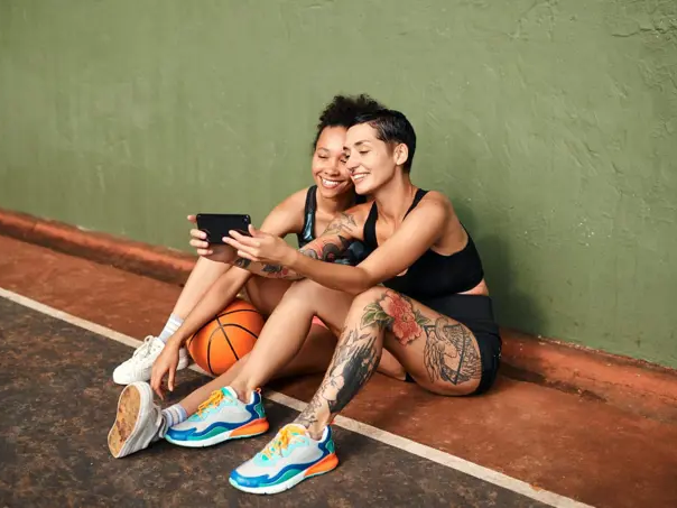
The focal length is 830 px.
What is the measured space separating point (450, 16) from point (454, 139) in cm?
67

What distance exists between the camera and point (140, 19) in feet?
20.5

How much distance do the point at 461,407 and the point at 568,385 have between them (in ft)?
2.22

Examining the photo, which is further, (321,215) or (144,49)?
(144,49)

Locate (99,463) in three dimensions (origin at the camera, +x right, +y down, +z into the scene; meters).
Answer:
(-0.98, 0.86, 3.42)

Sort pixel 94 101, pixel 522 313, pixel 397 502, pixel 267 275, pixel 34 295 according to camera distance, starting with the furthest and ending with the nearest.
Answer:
pixel 94 101
pixel 34 295
pixel 522 313
pixel 267 275
pixel 397 502

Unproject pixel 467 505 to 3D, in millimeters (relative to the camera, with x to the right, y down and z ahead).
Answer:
(489, 948, 3148)

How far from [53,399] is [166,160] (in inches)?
105

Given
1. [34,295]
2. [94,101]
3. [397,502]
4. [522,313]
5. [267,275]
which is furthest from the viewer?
[94,101]

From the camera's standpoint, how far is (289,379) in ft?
14.2

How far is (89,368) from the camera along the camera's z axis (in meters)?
4.44

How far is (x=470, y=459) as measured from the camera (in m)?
3.52

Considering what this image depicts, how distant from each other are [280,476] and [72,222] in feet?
15.2

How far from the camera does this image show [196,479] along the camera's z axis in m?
3.31

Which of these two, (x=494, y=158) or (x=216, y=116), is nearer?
(x=494, y=158)

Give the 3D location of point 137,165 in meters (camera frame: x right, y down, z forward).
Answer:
(-1.58, -0.69, 6.53)

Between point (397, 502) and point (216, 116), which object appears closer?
point (397, 502)

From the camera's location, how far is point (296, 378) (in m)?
4.35

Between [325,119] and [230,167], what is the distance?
175cm

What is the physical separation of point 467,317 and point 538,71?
1344 mm

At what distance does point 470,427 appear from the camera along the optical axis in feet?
12.4

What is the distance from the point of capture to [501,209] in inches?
178

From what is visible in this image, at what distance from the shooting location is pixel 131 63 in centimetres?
639
